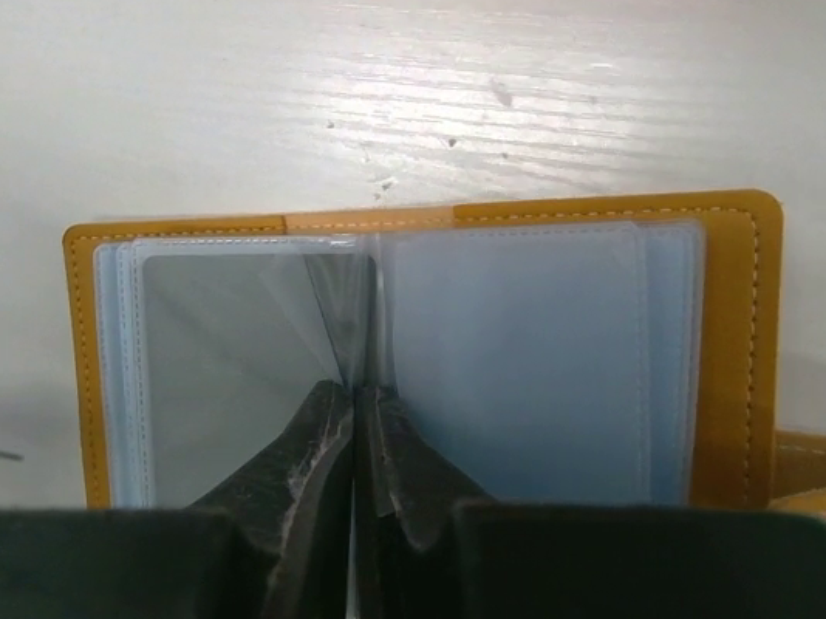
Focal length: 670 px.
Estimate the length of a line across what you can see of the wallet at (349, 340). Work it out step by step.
Real size ≈ 16.3 cm
Edges: (71, 308), (774, 389)
Size in pixels = √((774 − 71)² + (389 − 308)²) = 708 px
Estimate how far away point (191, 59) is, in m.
0.161
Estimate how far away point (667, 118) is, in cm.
13.3
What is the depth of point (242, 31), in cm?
15.7
